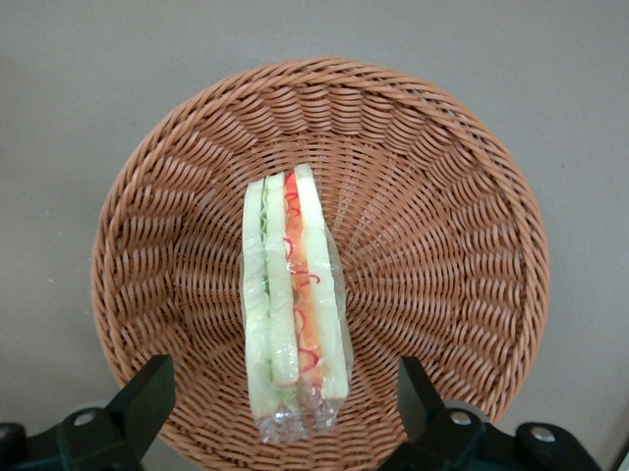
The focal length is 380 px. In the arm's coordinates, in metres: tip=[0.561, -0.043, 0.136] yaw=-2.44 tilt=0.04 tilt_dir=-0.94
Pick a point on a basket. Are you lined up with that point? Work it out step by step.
Basket: pixel (430, 210)
Where the gripper would land: (291, 344)
Error right in the picture ≈ 0.097 m
Error up in the picture ≈ 0.058 m
Picture right, in the arm's axes = (cos(yaw), sin(yaw)) = (cos(-2.44), sin(-2.44)) = (-0.764, -0.645)
Picture up, in the arm's axes = (-sin(yaw), cos(yaw)) = (0.645, -0.764)
Move = error right * picture right + error up * picture up = 0.097 * (-0.764, -0.645) + 0.058 * (0.645, -0.764) = (-0.037, -0.107) m
New position = tip + move = (0.561, -0.043) + (-0.037, -0.107) = (0.524, -0.150) m
Distance to move = sqrt((-0.037)^2 + (-0.107)^2) = 0.113 m
Lined up (within 0.02 m)? 0.113 >= 0.02, so no
